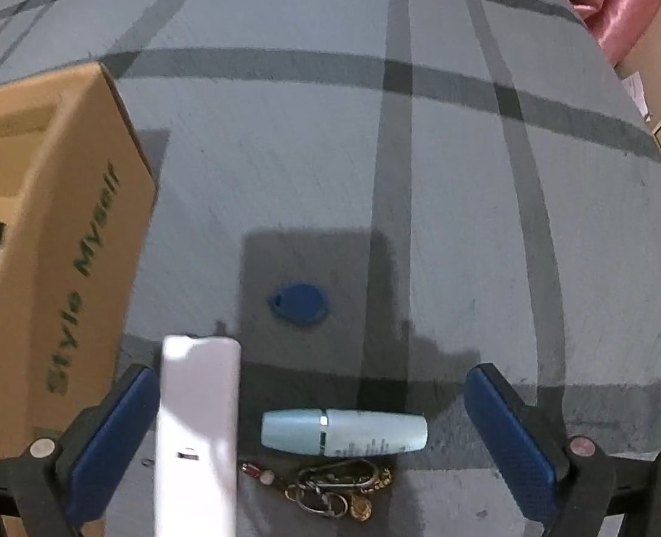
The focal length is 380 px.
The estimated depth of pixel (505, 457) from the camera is 0.08 m.
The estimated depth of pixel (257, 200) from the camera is 0.25 m.
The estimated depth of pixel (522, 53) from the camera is 0.37 m.
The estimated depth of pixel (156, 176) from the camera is 0.26 m.
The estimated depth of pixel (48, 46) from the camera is 0.35 m.
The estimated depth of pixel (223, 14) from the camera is 0.36 m.
